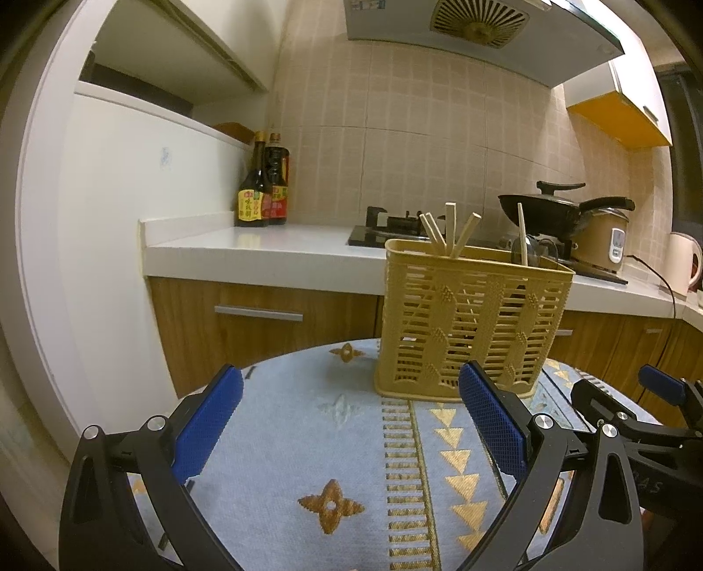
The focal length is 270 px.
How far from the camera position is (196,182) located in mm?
491

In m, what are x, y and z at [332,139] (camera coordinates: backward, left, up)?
(-0.824, 0.063, 0.521)

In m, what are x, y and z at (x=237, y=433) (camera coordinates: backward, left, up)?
(-0.193, 0.097, -0.121)

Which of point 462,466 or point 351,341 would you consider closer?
point 462,466

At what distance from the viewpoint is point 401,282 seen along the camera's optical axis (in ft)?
0.712

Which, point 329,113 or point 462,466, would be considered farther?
point 329,113

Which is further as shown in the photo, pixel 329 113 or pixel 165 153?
pixel 329 113

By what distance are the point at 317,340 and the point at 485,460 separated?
0.284 meters

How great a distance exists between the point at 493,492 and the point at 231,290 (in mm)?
398

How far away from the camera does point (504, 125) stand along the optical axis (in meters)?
0.762

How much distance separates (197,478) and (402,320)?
8.41 inches

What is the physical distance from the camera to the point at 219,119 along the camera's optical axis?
77.4 cm

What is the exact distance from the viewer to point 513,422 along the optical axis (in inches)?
2.42

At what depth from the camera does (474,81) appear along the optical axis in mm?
714

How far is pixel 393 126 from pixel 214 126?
590 mm

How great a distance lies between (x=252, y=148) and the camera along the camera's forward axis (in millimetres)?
728

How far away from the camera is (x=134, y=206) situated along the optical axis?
320 millimetres
